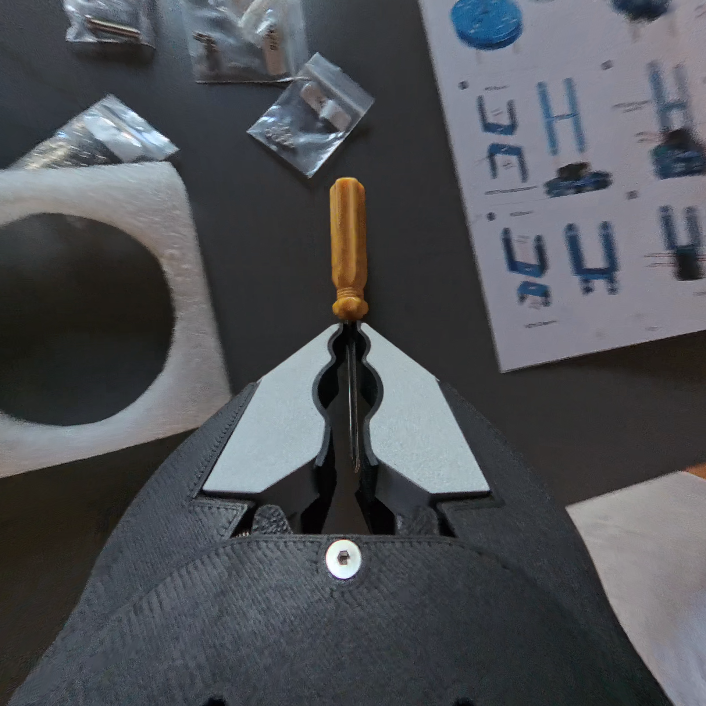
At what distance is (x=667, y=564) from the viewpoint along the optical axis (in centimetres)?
18.8

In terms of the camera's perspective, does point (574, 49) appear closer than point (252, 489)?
No

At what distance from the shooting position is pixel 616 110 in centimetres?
19.3

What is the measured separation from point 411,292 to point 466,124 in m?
0.114

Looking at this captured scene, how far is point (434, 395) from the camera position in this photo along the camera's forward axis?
0.296 feet

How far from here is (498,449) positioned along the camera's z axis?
7.3cm

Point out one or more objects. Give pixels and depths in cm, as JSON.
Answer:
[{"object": "dark table", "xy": [267, 236], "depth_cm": 15.6}, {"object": "amber handle", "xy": [348, 244], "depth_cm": 14.2}]

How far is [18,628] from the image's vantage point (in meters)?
0.121

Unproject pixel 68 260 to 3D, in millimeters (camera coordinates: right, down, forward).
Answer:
(-132, -43, 137)

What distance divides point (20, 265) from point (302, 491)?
167 mm

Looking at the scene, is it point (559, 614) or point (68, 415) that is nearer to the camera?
point (559, 614)

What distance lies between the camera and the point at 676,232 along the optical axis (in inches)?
7.74

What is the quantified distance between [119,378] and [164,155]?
4.38 inches

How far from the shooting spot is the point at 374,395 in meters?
0.102

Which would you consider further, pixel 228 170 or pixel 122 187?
pixel 228 170

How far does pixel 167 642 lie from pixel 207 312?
0.115 meters

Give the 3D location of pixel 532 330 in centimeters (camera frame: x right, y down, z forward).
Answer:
(11.0, -1.4, 18.1)

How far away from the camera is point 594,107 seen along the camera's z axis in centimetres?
19.2
